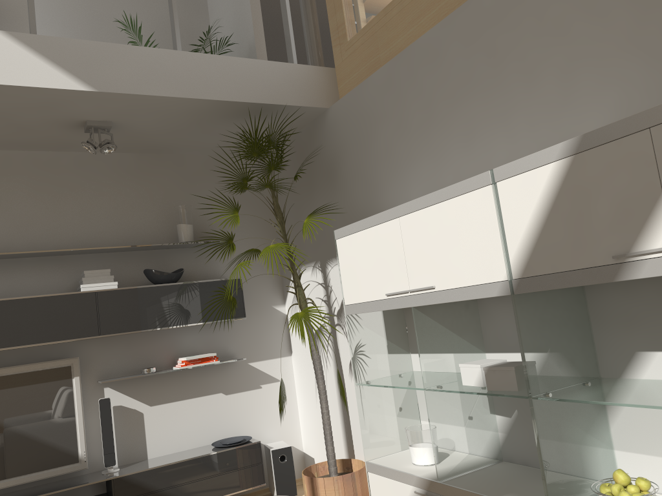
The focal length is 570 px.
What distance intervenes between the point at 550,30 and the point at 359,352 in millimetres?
1828

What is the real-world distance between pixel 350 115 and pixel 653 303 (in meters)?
2.23

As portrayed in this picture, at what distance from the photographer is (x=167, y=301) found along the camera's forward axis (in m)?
3.99

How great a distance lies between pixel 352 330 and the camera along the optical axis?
10.3 ft

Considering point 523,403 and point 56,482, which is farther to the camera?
point 56,482

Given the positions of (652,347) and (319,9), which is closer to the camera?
(652,347)

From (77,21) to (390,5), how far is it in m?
3.43

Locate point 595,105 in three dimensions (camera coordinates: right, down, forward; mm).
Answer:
(1019, -550, 2211)

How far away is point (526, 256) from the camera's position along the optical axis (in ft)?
6.69

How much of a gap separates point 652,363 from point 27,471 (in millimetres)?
3569

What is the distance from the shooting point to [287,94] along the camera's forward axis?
12.5 ft

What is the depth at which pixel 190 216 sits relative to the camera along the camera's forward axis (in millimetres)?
4322

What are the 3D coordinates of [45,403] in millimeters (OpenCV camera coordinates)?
(-1849, 1007, 3715)

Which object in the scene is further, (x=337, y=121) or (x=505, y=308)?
(x=337, y=121)

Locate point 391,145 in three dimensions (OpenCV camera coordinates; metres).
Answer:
(0.35, -0.60, 3.35)

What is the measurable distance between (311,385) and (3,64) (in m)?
2.92

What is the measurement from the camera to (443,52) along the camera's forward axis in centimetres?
293

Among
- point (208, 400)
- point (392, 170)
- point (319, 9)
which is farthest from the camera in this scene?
point (319, 9)

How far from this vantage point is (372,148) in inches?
139

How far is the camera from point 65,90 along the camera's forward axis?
3.14 m

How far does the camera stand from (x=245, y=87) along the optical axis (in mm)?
3664

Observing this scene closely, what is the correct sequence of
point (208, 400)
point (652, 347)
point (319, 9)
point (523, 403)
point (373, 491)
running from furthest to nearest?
1. point (319, 9)
2. point (208, 400)
3. point (373, 491)
4. point (523, 403)
5. point (652, 347)

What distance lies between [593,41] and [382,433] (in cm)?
216
